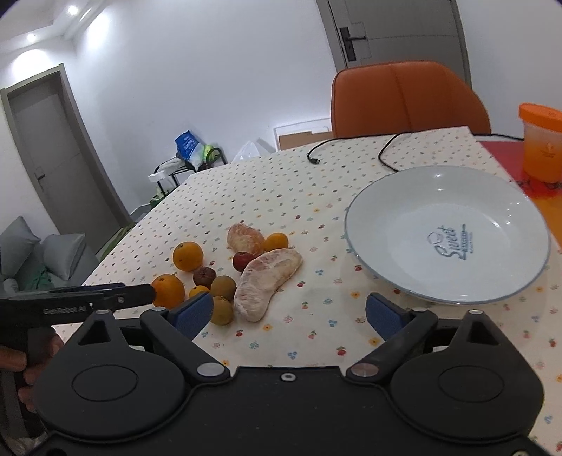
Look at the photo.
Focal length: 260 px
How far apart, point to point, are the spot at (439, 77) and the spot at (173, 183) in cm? 215.5
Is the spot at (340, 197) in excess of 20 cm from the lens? yes
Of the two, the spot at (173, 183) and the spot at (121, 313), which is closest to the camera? spot at (121, 313)
